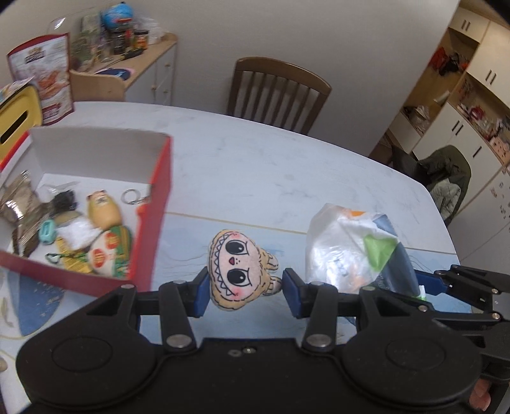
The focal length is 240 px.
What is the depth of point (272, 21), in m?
0.795
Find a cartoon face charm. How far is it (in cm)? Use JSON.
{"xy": [238, 265], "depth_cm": 14.1}
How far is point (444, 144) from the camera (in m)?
1.765
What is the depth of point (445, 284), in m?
0.147
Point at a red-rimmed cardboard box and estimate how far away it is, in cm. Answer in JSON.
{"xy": [114, 160], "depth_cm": 33.4}
